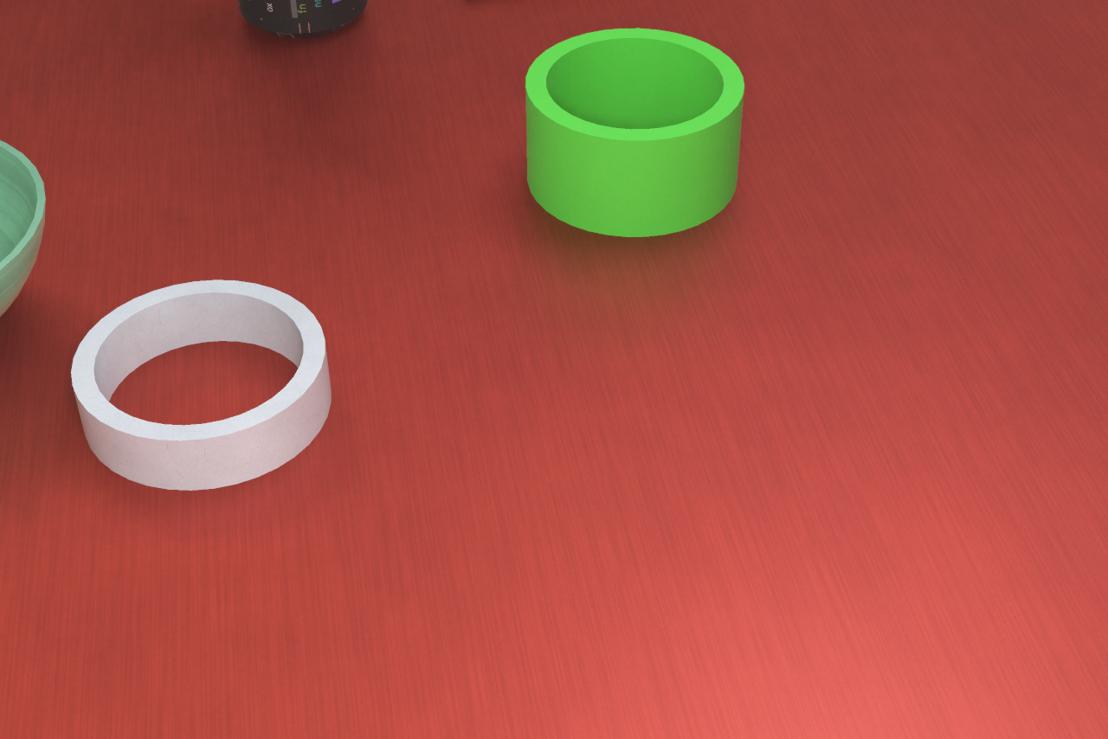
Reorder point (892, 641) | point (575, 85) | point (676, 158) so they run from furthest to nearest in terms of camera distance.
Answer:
point (575, 85) → point (676, 158) → point (892, 641)

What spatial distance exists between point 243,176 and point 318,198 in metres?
0.040

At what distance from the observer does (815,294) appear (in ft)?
2.228

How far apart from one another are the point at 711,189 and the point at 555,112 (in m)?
0.074

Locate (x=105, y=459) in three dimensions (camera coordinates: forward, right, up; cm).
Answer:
(60.2, -16.1, -3.3)

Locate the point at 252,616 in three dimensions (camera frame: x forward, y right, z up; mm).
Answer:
(549, -99, -81)

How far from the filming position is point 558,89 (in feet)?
2.427

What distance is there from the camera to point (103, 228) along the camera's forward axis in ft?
2.352

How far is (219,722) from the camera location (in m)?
0.516

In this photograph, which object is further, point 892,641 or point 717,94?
point 717,94

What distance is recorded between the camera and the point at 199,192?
0.738 meters

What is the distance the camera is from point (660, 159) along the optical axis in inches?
27.02

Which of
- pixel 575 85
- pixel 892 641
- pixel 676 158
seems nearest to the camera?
pixel 892 641

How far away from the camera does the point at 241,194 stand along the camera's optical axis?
736 mm

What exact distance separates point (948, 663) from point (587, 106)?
0.331 metres

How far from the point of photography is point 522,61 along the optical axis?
2.703ft

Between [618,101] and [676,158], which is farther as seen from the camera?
[618,101]

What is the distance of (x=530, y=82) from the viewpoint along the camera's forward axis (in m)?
0.715

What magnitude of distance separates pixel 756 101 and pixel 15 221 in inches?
13.44

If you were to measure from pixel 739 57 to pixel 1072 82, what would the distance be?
0.524ft

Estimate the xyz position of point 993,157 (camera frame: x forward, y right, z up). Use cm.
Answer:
(75.6, 19.8, 9.6)

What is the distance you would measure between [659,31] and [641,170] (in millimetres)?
92
